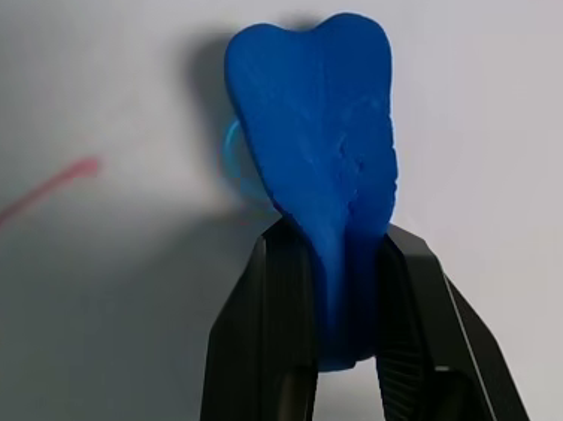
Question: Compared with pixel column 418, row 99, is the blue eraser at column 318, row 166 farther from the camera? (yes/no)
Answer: no

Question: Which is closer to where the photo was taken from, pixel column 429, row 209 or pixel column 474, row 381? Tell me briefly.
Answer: Looks like pixel column 474, row 381.

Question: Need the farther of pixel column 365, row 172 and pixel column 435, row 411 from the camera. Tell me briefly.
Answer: Looks like pixel column 365, row 172.

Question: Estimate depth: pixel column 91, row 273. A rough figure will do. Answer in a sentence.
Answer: The depth is 0.17m.

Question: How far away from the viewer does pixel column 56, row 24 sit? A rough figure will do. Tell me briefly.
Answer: Roughly 0.16m.

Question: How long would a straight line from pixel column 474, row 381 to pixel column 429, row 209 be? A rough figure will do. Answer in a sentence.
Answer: I'd say 0.09m.

